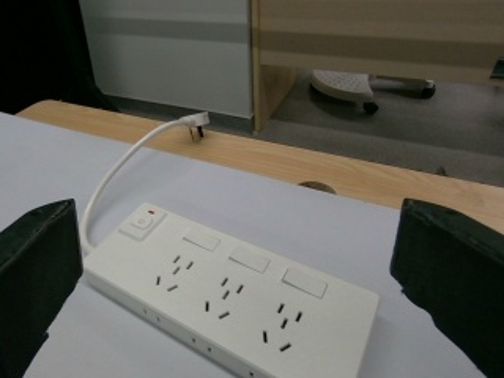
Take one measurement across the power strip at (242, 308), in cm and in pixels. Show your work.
Real size ≈ 21.2 cm
Edges: (92, 249), (361, 356)
Size in the image = sqrt((361 - 92)^2 + (356 - 249)^2) = 289 px
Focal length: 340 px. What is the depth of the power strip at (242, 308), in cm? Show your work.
Distance from the camera = focal length * real size / size in the image = 340 * 21.2 / 289 = 24.9 cm
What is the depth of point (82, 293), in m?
0.283
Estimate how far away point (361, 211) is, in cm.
32.5
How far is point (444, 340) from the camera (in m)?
0.226
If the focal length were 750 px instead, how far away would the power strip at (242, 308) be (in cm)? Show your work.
Distance from the camera = focal length * real size / size in the image = 750 * 21.2 / 289 = 55.0 cm
